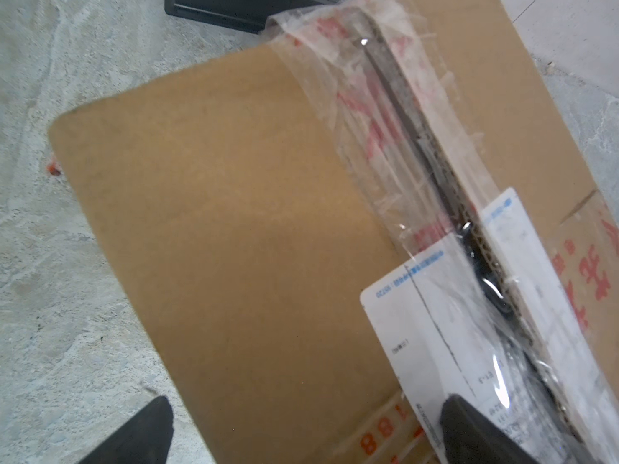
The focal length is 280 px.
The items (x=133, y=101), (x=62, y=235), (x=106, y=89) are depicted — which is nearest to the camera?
(x=133, y=101)

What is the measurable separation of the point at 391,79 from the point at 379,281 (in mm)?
72

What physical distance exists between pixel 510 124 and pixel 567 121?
356 millimetres

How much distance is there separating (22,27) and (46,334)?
0.195 metres

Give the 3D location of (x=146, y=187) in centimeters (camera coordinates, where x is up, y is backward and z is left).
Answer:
(1.2, -8.2, 4.8)

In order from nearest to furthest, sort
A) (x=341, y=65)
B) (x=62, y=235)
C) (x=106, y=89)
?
(x=341, y=65), (x=62, y=235), (x=106, y=89)

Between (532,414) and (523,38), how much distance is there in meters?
0.472

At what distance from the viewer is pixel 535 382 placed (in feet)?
0.326

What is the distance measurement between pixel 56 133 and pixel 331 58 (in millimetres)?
90

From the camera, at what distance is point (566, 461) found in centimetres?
9.8

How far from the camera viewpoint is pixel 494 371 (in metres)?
0.096

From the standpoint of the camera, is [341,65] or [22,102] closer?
[341,65]

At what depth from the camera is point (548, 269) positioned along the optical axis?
116mm

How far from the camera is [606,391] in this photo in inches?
4.36

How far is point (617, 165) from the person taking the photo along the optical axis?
1.297 ft

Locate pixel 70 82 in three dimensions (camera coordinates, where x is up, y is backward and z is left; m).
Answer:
(0.097, -0.198, 0.166)

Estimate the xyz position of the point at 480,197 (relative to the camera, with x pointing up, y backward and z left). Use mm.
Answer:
(12, -110, -66)

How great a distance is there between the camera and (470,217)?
106 millimetres

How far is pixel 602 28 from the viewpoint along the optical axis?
1.242 feet

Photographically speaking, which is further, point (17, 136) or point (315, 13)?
point (17, 136)

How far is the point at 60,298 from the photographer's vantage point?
16.8cm

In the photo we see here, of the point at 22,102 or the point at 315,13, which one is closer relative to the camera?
the point at 315,13

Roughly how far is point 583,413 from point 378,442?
0.085m
